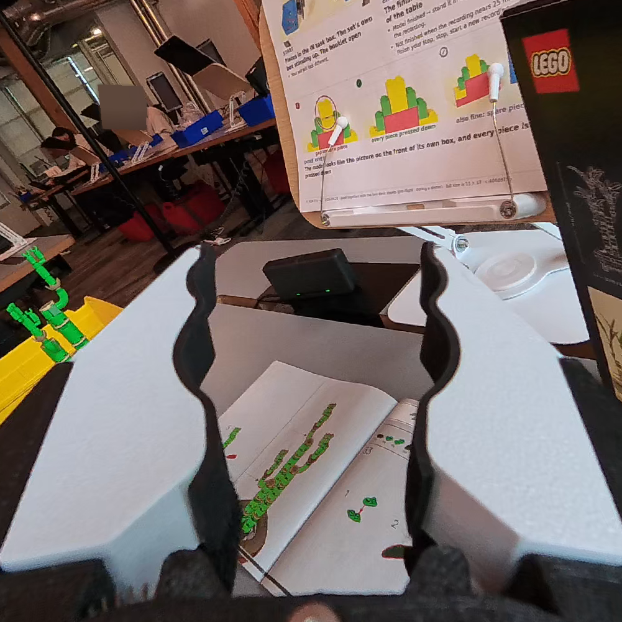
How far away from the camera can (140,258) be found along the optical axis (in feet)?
14.59

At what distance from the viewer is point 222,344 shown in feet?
2.30

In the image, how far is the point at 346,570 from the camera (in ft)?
1.11

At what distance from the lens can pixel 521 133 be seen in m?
0.32

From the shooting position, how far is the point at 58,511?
0.223 feet

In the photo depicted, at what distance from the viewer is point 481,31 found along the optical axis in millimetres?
314

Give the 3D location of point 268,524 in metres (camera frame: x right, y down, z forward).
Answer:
(-0.033, 0.162, 0.395)

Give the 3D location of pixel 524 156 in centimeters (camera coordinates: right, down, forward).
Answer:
(13.9, -10.2, 31.8)

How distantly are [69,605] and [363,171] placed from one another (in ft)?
1.35

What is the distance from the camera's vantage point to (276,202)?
12.525ft

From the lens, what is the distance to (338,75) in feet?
1.39

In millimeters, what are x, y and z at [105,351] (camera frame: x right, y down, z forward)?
(-38, 7, 94)

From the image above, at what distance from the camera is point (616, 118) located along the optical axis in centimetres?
18.6
